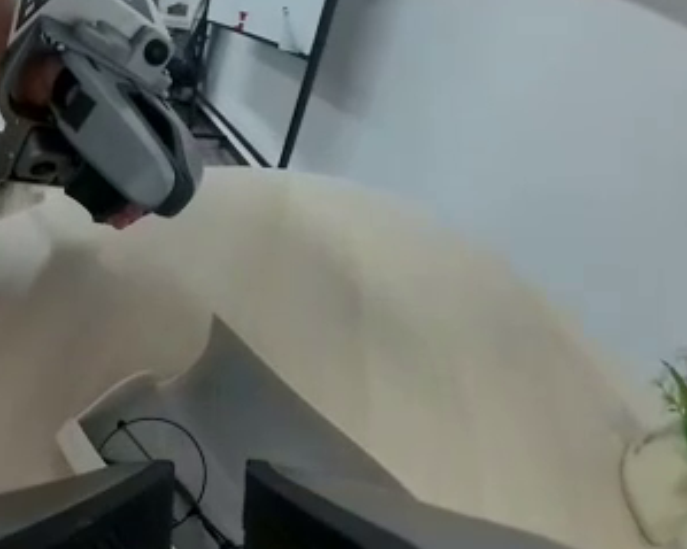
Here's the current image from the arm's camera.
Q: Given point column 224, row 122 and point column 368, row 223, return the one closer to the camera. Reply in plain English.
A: Between point column 368, row 223 and point column 224, row 122, the nearer to the camera turns out to be point column 368, row 223.
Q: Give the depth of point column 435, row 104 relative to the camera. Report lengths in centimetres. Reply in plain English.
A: The distance between the lens and point column 435, row 104 is 112.0 cm.
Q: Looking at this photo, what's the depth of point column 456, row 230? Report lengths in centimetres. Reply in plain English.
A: The distance from the camera to point column 456, row 230 is 55.2 cm.
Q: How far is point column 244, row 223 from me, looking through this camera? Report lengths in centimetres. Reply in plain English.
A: The camera sees point column 244, row 223 at a depth of 34.4 cm.
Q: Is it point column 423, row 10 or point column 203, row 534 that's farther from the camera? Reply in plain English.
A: Of point column 423, row 10 and point column 203, row 534, the more remote from the camera is point column 423, row 10.
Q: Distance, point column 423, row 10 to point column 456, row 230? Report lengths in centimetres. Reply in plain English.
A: The Euclidean distance from point column 423, row 10 to point column 456, row 230 measures 95.6 cm.
